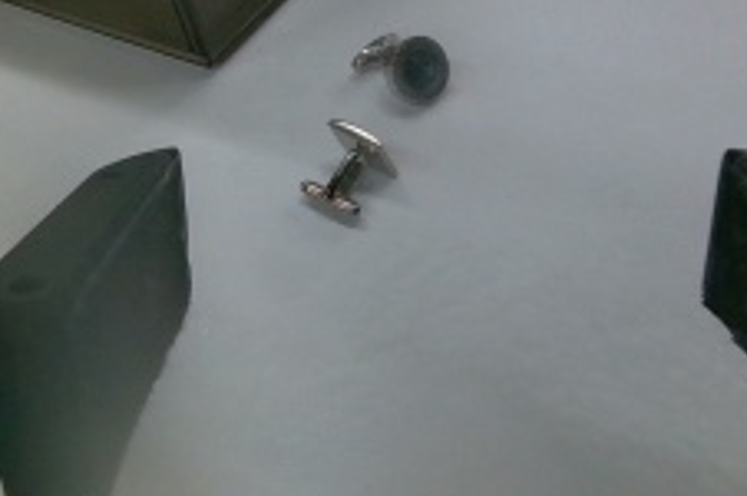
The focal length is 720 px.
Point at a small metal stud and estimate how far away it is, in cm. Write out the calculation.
Position in the image: (414, 61)
Endpoints: (393, 85), (419, 39)
Size in the image = sqrt((419 - 393)**2 + (85 - 39)**2) = 53 px
True size ~ 1.4 cm
Depth = focal length * true size / size in the image = 720 * 1.4 / 53 = 19.0 cm
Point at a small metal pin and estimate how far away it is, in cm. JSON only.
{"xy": [365, 153], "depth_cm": 17.9}
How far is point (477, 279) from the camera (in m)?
0.16
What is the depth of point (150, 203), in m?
0.08
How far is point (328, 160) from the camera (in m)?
0.19
